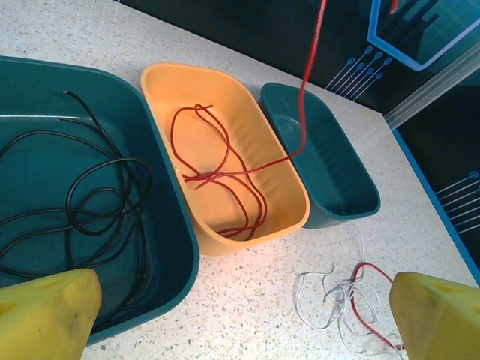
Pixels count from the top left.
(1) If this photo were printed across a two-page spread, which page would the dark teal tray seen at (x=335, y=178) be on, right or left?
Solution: Right.
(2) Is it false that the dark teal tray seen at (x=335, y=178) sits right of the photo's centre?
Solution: No.
